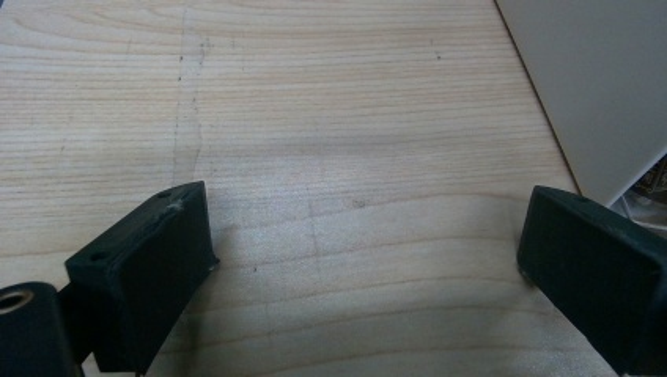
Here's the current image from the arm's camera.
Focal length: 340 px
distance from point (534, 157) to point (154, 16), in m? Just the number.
0.164
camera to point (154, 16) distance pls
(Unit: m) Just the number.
0.147
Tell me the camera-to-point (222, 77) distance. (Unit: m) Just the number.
0.133
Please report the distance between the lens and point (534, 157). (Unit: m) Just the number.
0.119
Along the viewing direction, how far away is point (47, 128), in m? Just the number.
0.122
